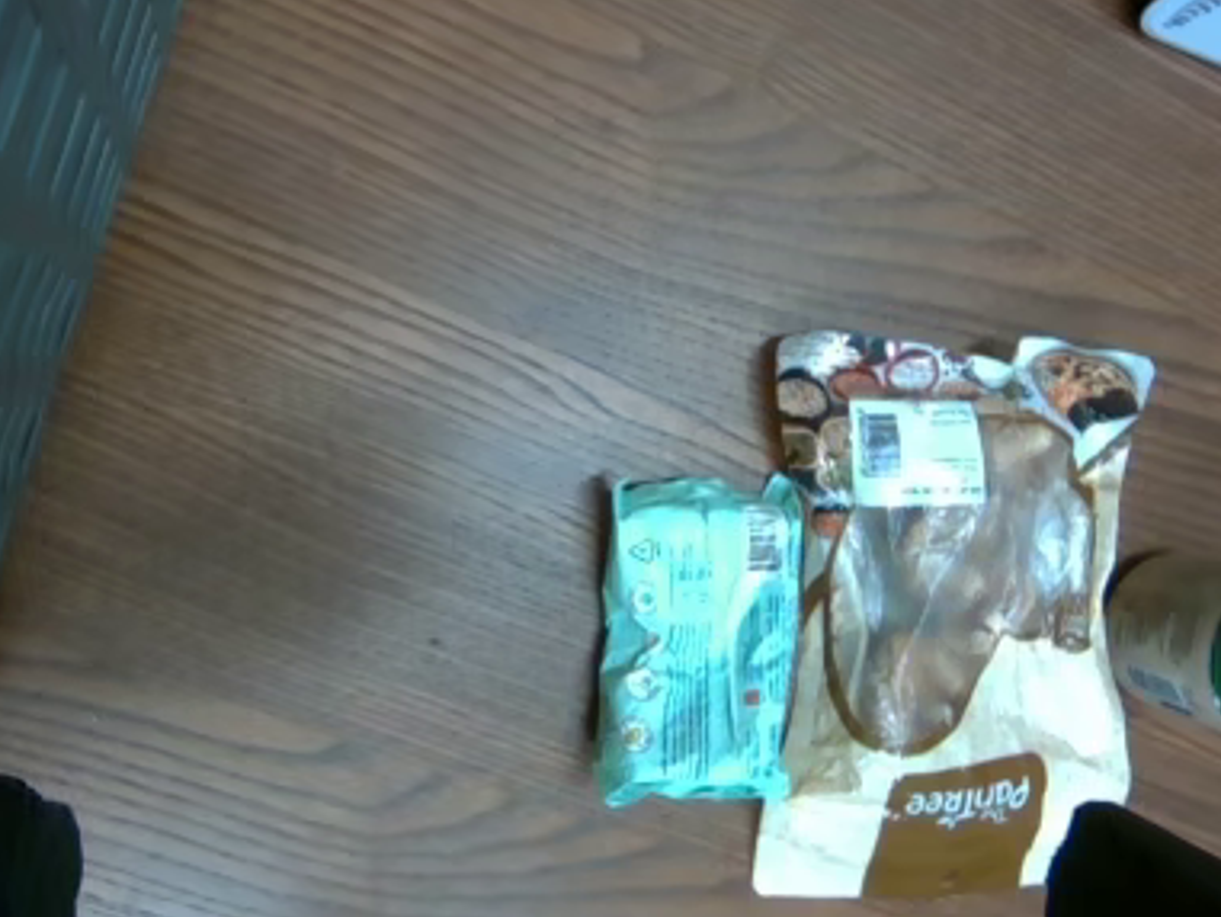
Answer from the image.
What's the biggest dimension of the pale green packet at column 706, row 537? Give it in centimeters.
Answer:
11.4 cm
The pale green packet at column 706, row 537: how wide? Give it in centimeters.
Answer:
7.0 cm
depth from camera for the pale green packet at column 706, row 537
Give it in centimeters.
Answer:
38.1 cm
